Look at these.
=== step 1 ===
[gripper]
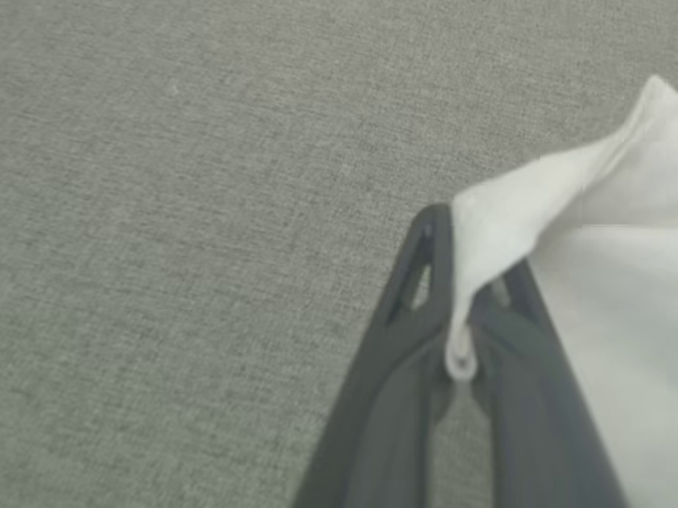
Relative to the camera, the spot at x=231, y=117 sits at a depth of 23 cm.
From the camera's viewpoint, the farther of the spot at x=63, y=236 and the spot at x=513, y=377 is the spot at x=63, y=236.
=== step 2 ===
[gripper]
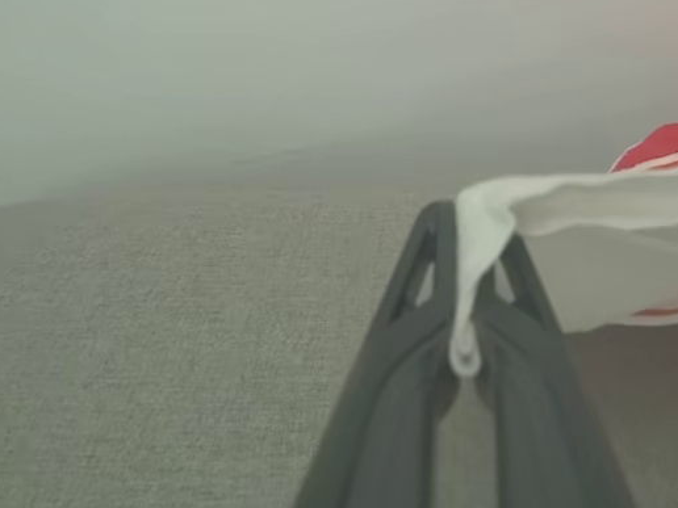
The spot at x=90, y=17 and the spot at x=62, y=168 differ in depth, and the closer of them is the spot at x=90, y=17.
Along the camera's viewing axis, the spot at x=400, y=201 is 32 cm out.
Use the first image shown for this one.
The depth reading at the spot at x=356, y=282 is 19 cm.
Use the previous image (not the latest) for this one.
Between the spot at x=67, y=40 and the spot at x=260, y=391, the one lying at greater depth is the spot at x=67, y=40.
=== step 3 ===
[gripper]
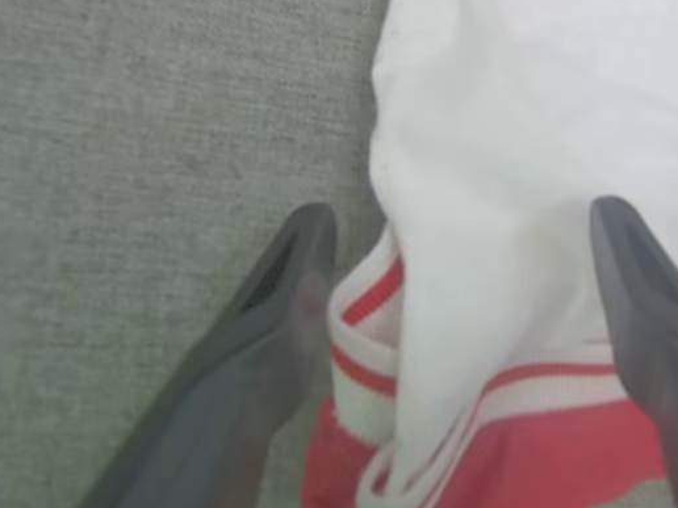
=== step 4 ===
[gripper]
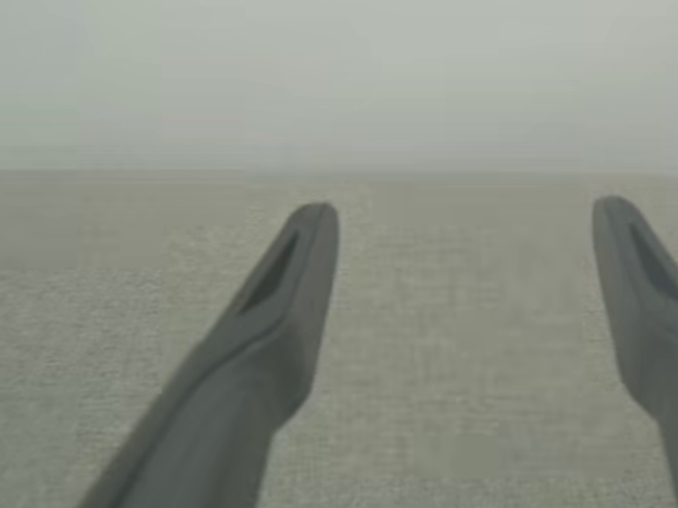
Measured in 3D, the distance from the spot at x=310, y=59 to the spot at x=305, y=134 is 7 cm.
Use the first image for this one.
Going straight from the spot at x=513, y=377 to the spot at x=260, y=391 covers 11 cm.
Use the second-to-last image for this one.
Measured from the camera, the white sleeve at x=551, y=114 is 13 cm away.
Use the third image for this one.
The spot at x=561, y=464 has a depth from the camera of 13 cm.
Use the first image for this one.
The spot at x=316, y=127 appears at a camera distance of 22 cm.
